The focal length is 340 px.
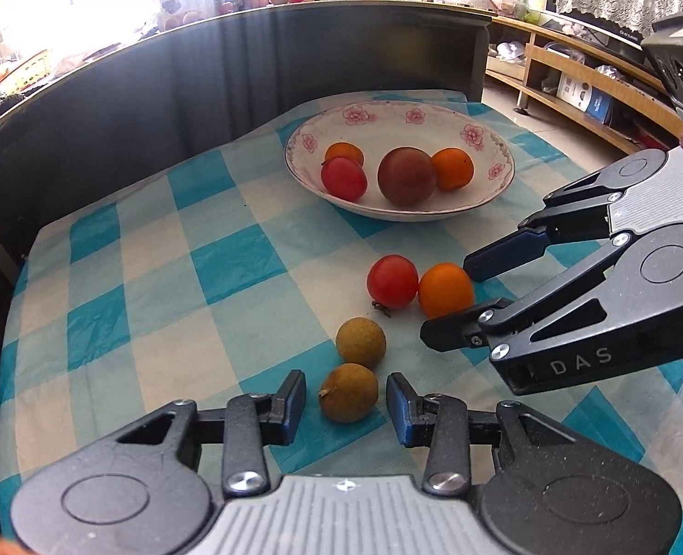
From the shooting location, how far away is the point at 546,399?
5.96 inches

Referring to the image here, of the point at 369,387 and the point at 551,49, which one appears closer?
the point at 369,387

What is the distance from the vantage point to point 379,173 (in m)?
0.23

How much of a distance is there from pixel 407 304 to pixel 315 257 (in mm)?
71

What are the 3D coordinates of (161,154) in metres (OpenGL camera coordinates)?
(-0.175, 0.123, -0.288)

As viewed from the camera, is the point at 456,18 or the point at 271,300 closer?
the point at 271,300

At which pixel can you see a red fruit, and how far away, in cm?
[344, 179], 23.3 cm

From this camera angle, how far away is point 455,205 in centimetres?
23.8

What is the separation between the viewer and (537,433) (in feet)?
0.24

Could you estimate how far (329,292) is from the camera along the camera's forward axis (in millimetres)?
206

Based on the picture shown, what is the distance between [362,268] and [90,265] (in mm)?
220

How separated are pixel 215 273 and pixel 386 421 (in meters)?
0.14

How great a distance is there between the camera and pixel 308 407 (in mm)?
159

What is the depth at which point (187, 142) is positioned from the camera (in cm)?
29.4

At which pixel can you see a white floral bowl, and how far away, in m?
[490,138], 0.264 m

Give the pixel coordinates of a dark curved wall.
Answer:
(112, 118)

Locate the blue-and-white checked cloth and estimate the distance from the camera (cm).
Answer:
(149,274), 22.0 cm

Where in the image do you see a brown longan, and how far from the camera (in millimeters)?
(350, 393), 146 millimeters

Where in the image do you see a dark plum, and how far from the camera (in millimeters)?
(407, 175), 222 millimeters

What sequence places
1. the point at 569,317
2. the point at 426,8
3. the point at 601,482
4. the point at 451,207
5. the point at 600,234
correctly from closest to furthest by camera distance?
the point at 601,482 → the point at 569,317 → the point at 600,234 → the point at 451,207 → the point at 426,8

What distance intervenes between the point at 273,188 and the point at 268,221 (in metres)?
0.04

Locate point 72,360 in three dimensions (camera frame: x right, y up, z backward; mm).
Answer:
(-180, -52, -172)

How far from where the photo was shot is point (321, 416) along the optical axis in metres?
0.16
